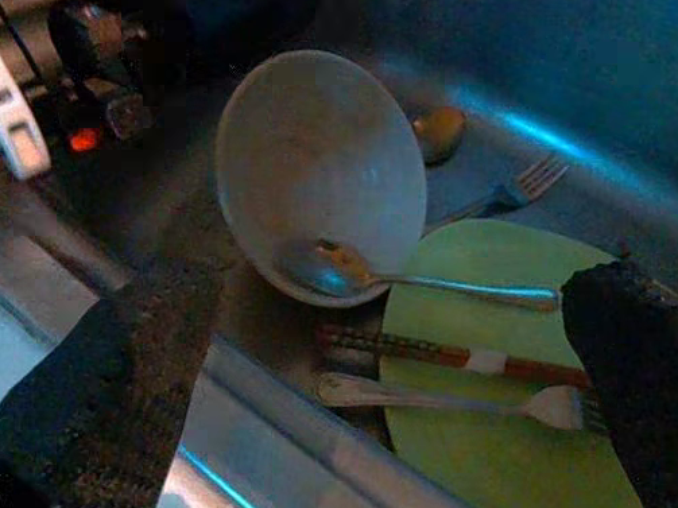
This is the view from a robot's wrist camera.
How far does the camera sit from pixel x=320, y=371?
about 13.5 in

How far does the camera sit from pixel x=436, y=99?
about 18.3 in

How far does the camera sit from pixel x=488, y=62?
about 16.9 in

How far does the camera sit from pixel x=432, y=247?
about 14.9 in

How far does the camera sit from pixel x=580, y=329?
about 3.8 in

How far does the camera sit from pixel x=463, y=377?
about 12.8 in

